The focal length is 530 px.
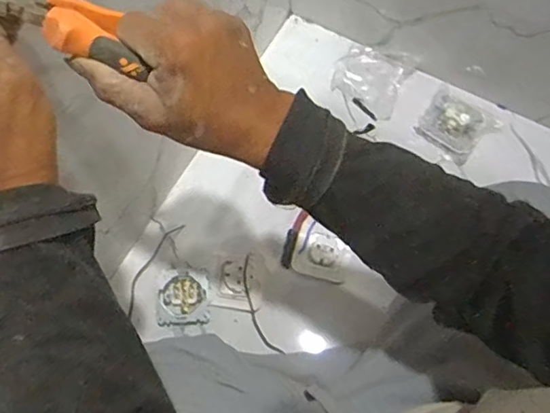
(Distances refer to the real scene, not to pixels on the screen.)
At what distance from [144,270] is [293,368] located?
0.824 feet

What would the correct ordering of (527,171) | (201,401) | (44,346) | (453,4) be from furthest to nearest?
(527,171)
(453,4)
(201,401)
(44,346)

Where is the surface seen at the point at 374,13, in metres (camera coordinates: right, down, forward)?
(0.150, -0.290, 0.803)

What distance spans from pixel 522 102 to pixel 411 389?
493 millimetres

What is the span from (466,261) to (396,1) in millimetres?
516

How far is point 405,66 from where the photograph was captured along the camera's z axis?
86.3 cm

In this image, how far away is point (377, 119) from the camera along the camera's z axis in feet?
2.73

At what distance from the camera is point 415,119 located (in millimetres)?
814

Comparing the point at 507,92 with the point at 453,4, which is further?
the point at 507,92

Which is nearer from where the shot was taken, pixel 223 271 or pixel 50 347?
pixel 50 347

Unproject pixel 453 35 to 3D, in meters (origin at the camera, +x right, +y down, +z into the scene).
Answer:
(0.257, -0.246, 0.767)

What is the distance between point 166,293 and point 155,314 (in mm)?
33

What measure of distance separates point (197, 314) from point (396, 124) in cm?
41.3

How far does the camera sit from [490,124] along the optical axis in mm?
812

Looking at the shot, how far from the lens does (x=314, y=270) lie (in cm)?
75.1

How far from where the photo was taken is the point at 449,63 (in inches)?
32.48

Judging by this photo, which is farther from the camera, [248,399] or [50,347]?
[248,399]

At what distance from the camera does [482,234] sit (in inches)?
14.32

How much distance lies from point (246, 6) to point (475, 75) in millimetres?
376

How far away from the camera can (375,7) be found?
2.596 ft

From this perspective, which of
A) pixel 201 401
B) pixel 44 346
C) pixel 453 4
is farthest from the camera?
pixel 453 4

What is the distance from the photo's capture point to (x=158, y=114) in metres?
0.34

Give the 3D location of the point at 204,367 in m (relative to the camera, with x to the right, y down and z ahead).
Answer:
(-0.081, 0.186, 0.613)
